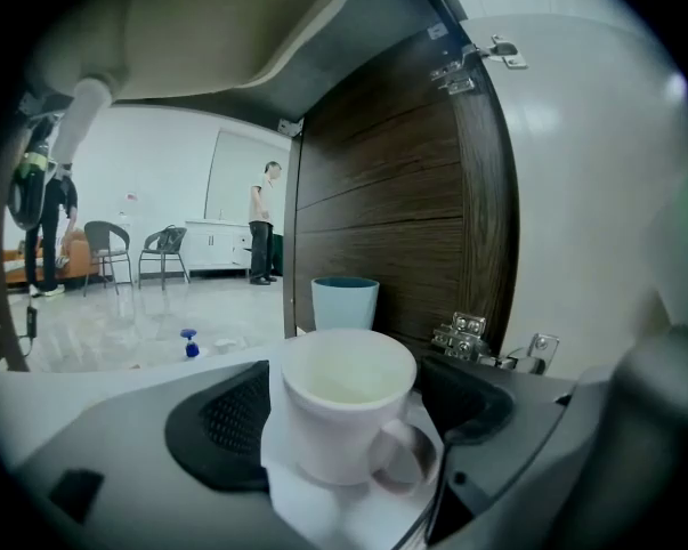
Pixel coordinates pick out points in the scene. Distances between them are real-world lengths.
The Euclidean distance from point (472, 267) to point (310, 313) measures 31.4 cm.
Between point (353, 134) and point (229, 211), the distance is 313.8 cm.
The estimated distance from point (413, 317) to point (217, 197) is 335.3 cm.
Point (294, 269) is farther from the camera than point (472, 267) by 28.4 cm.
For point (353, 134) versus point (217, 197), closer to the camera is point (353, 134).
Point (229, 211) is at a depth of 255.4 cm.
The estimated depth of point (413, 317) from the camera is 19.2 cm.
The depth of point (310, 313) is 37.0 cm.
